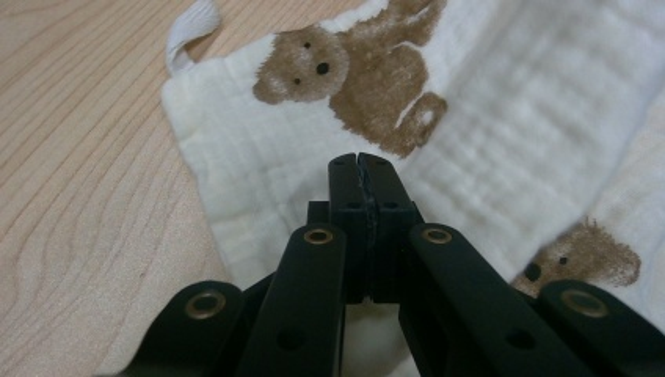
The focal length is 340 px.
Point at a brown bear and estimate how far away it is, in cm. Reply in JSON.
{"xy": [358, 66], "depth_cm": 12.7}
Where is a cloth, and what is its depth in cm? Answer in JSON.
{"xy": [400, 90], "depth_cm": 12.5}
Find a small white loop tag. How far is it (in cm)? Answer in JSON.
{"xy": [196, 22], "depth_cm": 12.9}
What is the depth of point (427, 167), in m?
0.104
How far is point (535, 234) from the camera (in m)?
0.097
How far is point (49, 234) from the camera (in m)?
0.106
